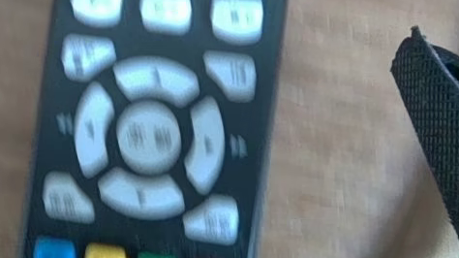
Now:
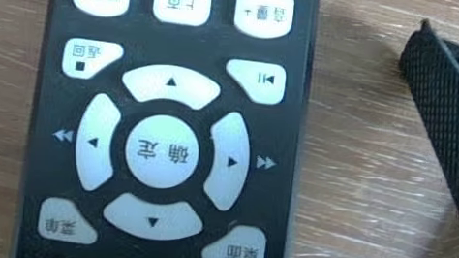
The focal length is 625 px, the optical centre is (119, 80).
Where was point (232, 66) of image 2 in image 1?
[209, 62]
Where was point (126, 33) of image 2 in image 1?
[117, 34]
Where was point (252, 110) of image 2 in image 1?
[226, 100]
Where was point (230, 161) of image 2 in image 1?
[208, 146]
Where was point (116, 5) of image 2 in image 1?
[109, 8]
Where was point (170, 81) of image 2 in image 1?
[155, 76]
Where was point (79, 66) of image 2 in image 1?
[77, 63]
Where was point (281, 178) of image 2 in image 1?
[252, 161]
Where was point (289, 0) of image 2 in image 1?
[258, 4]
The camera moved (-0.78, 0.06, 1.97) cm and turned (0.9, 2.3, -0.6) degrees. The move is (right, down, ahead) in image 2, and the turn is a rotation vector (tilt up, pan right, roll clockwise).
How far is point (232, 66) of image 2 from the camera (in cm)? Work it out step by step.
Match in image 1: (209, 62)
Lens distortion: small
Corrected for the turn = (209, 62) rotated by (-0.9, -2.3, 0.6) degrees = (184, 73)
Disparity in x = 184 - 232 = -48 px
Pixels from centre = 184 - 119 = 65 px
Depth = (focal length · move right - pixels from centre · move ahead) / disparity = (625 · (-0.78) - 65 · 1.97) / (-48) = (-487.5 - 128.05) / (-48) = -615.55 / (-48) = 12.8 cm
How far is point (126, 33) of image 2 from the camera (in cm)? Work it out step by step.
Match in image 1: (117, 34)
Lens distortion: small
Corrected for the turn = (117, 34) rotated by (-0.9, -2.3, 0.6) degrees = (92, 44)
Disparity in x = 92 - 126 = -34 px
Pixels from centre = 92 - 119 = -27 px
Depth = (focal length · move right - pixels from centre · move ahead) / disparity = (625 · (-0.78) - (-27) · 1.97) / (-34) = (-487.5 - (-53.19)) / (-34) = -434.31 / (-34) = 12.8 cm
